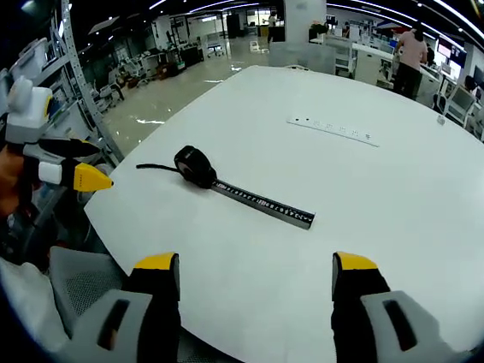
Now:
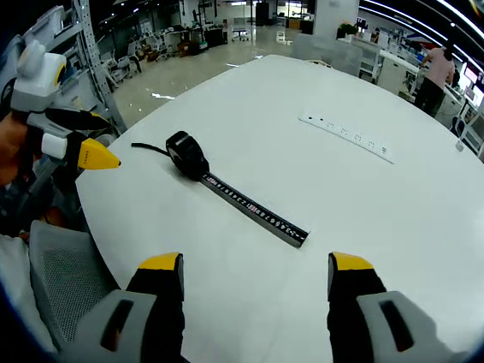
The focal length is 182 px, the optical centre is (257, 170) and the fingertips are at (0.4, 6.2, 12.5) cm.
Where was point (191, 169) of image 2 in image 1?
[200, 178]
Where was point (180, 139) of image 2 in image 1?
[188, 152]
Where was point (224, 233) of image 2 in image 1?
[236, 231]
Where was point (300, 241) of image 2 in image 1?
[308, 222]
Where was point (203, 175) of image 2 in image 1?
[213, 182]
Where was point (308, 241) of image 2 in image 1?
[315, 222]
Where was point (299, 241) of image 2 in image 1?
[308, 223]
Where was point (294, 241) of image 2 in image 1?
[303, 224]
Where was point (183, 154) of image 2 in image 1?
[193, 166]
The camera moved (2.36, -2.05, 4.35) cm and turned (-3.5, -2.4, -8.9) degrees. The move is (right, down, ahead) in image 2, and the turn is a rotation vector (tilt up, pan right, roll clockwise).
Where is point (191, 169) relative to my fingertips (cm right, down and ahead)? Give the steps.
Same point in image 1: (200, 178)
Lens distortion: too large to triangulate
Depth by eye ≈ 32.4 cm
Right of the camera ≈ -12.5 cm
Down from the camera ≈ -0.3 cm
From the fingertips = (right, down, depth) - fingertips = (-12.5, -0.3, 32.4) - (0.4, 6.2, 12.5) = (-12.9, -6.5, 19.9) cm
Would closing now pinch that exact spot? no
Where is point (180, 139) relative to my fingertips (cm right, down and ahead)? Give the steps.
Same point in image 1: (188, 152)
Lens distortion: too large to triangulate
Depth by eye ≈ 30.6 cm
Right of the camera ≈ -14.0 cm
Down from the camera ≈ -5.8 cm
From the fingertips = (right, down, depth) - fingertips = (-14.0, -5.8, 30.6) - (0.4, 6.2, 12.5) = (-14.4, -12.0, 18.1) cm
Would closing now pinch that exact spot? no
